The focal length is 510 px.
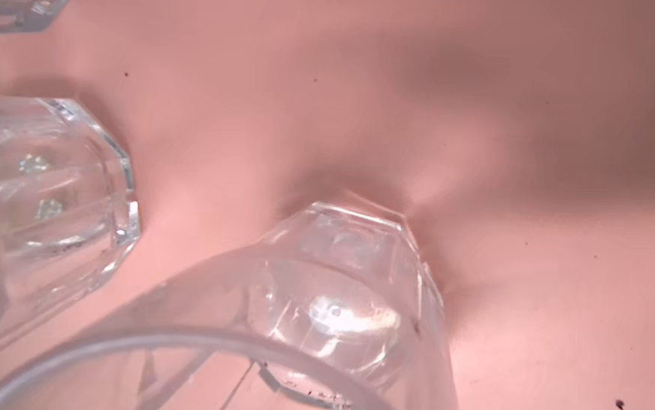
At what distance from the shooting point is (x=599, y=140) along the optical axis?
0.129 metres

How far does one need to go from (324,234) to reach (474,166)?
51mm

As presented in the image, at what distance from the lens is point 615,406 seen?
0.475 feet

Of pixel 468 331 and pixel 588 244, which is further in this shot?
pixel 468 331

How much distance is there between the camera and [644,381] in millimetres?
139

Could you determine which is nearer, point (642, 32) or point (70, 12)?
point (642, 32)

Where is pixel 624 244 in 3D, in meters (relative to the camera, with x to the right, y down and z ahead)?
(0.086, 0.011, 0.133)

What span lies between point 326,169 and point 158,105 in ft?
0.197

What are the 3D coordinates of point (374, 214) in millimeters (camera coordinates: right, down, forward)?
(16, 3, 162)

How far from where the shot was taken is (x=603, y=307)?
0.139 meters

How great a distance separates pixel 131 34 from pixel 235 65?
3.7 centimetres

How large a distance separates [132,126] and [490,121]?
12.0 cm

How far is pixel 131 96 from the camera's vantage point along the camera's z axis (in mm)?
187

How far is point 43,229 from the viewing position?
16.7cm

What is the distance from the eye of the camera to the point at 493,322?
0.155 metres

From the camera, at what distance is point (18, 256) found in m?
0.160

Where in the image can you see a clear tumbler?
(264, 395)

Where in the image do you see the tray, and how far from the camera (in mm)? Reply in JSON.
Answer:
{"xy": [575, 44], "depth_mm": 126}
